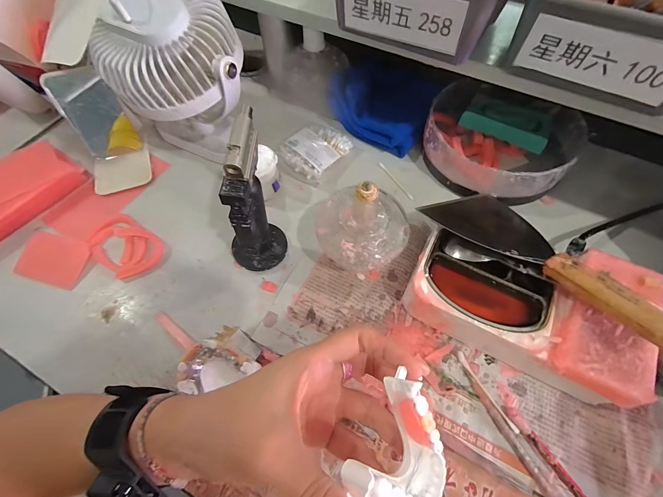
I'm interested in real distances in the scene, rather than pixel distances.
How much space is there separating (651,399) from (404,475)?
207 mm

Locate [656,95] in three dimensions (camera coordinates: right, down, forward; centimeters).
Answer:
(25.4, -11.9, 23.3)

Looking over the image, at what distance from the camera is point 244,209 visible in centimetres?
23.9

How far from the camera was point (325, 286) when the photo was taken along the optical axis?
1.068 ft

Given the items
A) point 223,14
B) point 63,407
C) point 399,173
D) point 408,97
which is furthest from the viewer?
point 408,97

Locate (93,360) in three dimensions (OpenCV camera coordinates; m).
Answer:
(-0.236, 0.111, 0.295)

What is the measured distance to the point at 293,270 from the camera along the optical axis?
334 mm

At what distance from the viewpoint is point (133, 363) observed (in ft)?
0.95

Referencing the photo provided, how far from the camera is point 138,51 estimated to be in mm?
293

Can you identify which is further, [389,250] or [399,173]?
[399,173]

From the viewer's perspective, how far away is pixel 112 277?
0.33 meters

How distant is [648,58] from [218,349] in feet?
1.34

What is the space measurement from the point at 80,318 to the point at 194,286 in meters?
0.12

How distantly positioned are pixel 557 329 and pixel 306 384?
0.720 ft

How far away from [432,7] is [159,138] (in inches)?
15.70

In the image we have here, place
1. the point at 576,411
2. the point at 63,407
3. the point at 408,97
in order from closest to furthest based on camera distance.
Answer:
the point at 63,407 < the point at 576,411 < the point at 408,97

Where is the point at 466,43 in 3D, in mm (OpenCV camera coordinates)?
(118, -180, 261)

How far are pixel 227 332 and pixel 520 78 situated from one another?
377 millimetres

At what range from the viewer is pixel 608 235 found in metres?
0.36

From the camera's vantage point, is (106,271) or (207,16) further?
(106,271)

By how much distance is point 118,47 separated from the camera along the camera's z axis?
29.8 cm

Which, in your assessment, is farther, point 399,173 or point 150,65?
point 399,173

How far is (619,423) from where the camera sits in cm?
26.1
